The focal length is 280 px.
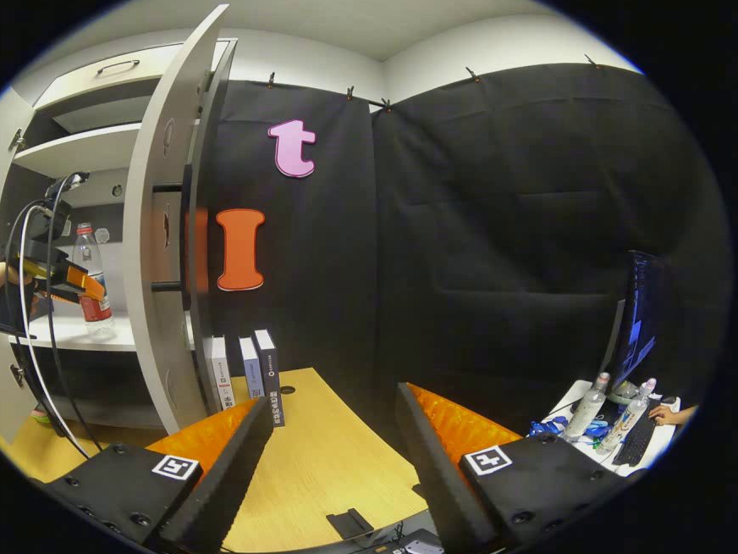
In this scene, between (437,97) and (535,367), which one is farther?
(437,97)

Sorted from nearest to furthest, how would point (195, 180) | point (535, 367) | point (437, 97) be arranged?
point (195, 180) → point (535, 367) → point (437, 97)

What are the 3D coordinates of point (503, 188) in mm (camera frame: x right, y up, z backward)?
(465, 331, -781)

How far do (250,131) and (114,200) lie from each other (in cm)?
58.2

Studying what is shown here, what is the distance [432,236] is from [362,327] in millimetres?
513

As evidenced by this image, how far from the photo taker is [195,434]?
79mm

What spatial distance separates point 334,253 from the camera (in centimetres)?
103.8

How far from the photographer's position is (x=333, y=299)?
1.053 meters

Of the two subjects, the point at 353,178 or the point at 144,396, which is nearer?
the point at 144,396

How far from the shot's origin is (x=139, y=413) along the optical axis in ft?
1.095

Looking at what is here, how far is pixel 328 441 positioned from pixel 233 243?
0.753m

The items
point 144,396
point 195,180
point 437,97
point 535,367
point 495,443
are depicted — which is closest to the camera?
point 495,443

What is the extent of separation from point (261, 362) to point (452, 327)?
0.671 metres

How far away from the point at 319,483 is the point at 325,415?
0.947 feet

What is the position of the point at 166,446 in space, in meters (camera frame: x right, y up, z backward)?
(-0.077, -0.079, -0.063)

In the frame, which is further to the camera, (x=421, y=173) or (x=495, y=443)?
(x=421, y=173)

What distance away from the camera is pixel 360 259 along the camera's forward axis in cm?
109.9

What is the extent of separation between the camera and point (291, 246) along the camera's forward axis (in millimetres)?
945

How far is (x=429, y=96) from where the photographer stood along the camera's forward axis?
36.09 inches

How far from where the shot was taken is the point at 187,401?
0.828 ft

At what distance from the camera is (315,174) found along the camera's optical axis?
3.157 feet

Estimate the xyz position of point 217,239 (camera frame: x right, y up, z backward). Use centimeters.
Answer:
(-50.1, 14.6, -78.6)

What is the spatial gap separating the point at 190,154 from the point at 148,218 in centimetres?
27.9
